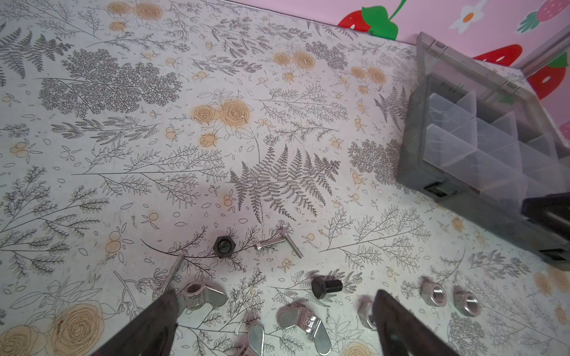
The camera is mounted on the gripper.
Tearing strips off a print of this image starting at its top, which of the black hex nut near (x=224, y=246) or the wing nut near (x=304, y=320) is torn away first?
the black hex nut
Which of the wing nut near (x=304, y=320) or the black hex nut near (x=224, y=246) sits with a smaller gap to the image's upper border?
the black hex nut
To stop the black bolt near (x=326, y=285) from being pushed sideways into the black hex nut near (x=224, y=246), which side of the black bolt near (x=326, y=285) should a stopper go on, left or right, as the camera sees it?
left
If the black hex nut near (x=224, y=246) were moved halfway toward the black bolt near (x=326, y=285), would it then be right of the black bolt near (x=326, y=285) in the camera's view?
no
